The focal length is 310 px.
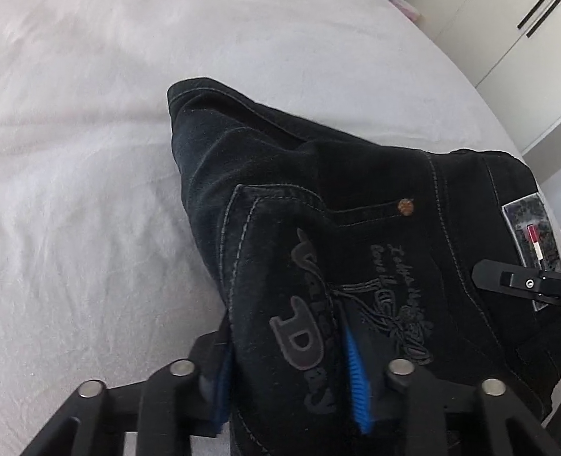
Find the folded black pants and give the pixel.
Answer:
(351, 226)

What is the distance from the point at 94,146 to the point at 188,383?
165 millimetres

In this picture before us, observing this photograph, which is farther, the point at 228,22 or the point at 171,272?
the point at 228,22

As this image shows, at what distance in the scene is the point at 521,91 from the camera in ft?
3.24

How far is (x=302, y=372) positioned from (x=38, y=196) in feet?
0.54

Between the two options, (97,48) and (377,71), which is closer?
(97,48)

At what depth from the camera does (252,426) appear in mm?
82

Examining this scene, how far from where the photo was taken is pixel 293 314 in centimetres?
9.7

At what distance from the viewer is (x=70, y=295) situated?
125mm

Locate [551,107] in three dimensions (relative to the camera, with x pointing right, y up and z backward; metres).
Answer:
(1.094, 0.503, -0.865)

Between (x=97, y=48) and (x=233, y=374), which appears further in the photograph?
(x=97, y=48)

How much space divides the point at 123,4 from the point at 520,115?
143.2cm

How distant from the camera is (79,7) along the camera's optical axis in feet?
0.86

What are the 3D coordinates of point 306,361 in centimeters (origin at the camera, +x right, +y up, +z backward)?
(0.8, -4.1, -9.1)

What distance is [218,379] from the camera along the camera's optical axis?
78mm

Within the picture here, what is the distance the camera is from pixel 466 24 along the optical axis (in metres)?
1.19

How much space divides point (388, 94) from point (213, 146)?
30.3 cm

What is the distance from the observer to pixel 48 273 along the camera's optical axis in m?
0.12

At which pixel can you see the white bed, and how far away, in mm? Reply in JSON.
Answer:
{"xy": [47, 129], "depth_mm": 166}
